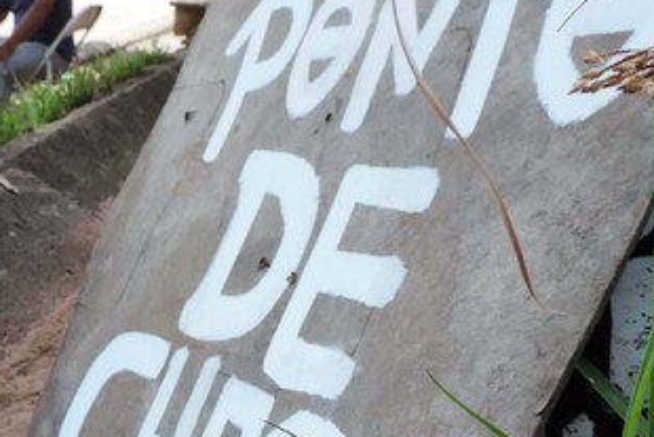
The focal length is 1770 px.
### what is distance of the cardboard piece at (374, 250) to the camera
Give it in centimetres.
Estimated at 147.0 centimetres.

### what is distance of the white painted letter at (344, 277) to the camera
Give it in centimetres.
Estimated at 148.4 centimetres.

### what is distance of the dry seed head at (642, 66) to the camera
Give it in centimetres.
Estimated at 97.6 centimetres.

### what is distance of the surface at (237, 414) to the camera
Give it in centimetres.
Estimated at 152.5 centimetres.

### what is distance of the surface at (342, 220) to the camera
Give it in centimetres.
Estimated at 152.6 centimetres.

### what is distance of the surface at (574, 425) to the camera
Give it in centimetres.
Estimated at 136.6 centimetres.

